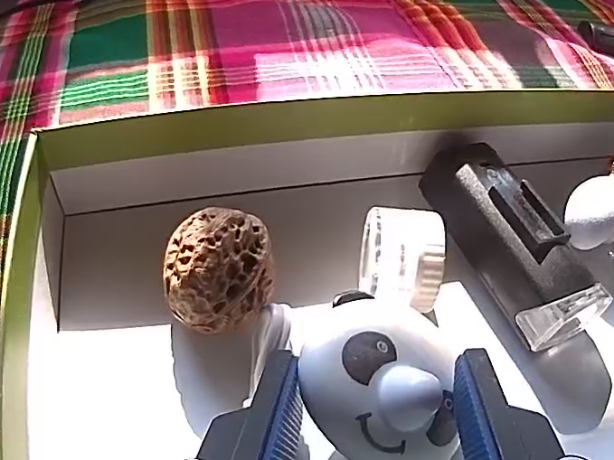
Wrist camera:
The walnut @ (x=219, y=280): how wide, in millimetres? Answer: approximately 27mm
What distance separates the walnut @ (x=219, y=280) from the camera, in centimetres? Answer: approximately 12.3cm
